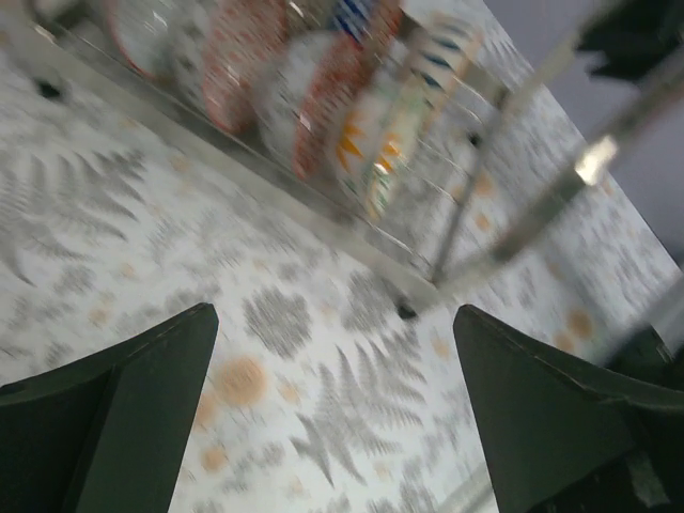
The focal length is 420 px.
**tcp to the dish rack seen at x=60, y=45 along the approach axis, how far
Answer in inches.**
Estimated 9.8 inches.

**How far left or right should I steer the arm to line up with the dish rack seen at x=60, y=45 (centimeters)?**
21.4 centimeters to the left to line up with the dish rack seen at x=60, y=45.

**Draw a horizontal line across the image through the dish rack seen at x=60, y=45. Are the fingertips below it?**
Yes.

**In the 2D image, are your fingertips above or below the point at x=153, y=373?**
The fingertips appear above the point at x=153, y=373 in the 2D image.

